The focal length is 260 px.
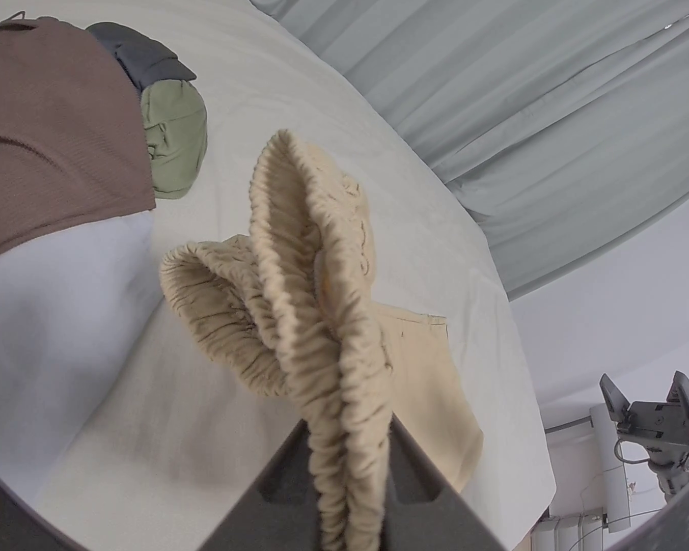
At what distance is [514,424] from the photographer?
0.563 metres

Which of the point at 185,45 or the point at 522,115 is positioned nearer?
the point at 185,45

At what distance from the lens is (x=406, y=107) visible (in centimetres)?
103.1

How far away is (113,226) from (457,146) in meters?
1.385

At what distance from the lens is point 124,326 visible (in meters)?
0.143

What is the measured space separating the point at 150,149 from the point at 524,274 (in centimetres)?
220.9

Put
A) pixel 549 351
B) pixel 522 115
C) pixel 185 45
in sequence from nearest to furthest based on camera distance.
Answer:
1. pixel 185 45
2. pixel 522 115
3. pixel 549 351

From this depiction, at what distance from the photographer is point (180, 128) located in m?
0.209

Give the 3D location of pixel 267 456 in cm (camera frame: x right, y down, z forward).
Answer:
(-6.0, 14.3, 18.1)

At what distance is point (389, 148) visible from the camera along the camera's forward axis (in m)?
0.829

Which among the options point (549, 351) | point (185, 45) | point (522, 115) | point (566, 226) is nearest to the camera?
point (185, 45)

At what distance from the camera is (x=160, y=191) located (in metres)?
0.207

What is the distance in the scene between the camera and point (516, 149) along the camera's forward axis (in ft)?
3.674

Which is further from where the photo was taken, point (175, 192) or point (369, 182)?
point (369, 182)

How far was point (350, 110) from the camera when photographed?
28.89 inches

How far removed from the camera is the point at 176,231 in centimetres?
21.1

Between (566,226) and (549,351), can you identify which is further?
(549,351)

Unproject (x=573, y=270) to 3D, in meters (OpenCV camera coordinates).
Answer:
(1.764, -0.025, 1.647)

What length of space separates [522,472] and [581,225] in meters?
1.623

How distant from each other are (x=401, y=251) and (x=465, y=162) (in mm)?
998

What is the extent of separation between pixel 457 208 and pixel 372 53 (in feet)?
2.650

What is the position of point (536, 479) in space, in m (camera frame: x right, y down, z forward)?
(0.585, 0.628, 0.570)

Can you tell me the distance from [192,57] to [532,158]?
4.830ft
